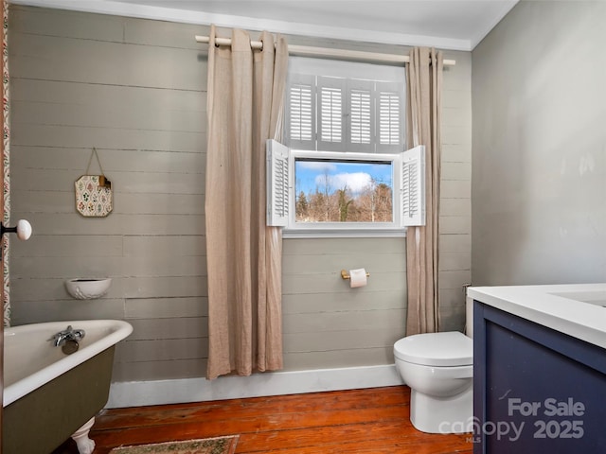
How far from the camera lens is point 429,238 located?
6.59ft

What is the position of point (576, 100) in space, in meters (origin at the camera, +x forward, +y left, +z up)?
(1.41, -1.30, 0.60)

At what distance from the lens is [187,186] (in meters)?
1.93

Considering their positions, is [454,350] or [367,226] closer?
[454,350]

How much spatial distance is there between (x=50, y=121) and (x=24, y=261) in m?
0.87

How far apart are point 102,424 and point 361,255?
1859 millimetres

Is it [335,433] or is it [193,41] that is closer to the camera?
[335,433]

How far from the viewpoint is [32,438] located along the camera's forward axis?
108 centimetres

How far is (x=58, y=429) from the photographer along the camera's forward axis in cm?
119

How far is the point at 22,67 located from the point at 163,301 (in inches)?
64.9

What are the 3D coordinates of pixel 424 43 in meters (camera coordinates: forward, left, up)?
(2.11, -0.87, 1.31)

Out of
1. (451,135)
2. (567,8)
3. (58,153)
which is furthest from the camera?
(451,135)

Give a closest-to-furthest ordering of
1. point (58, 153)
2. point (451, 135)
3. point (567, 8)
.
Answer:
1. point (567, 8)
2. point (58, 153)
3. point (451, 135)

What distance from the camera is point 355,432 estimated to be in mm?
1614

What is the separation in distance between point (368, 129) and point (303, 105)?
1.60 ft

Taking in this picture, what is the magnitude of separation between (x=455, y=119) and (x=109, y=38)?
2389 millimetres

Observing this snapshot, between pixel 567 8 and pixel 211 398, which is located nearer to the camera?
pixel 567 8

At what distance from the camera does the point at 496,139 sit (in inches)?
75.2

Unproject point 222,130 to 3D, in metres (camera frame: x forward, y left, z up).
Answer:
(1.86, 0.51, 0.61)

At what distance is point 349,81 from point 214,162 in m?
1.09

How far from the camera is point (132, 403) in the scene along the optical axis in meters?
1.87

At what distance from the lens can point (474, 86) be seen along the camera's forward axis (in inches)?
84.0

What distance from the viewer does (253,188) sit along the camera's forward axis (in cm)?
192
